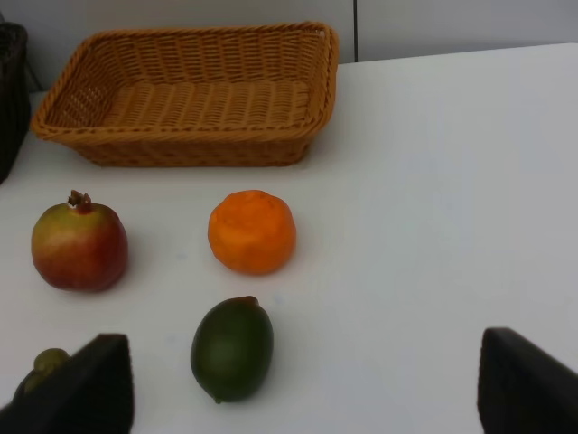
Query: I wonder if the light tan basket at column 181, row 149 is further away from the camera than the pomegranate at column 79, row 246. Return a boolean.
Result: True
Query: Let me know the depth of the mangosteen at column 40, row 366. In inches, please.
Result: ~14.3 in
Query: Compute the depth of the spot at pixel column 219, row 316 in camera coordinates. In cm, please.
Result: ~38.1 cm
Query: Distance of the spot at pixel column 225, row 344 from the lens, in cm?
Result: ~36.3 cm
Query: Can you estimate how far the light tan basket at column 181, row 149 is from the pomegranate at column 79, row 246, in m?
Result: ~0.152 m
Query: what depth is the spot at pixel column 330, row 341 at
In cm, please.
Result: ~41.7 cm
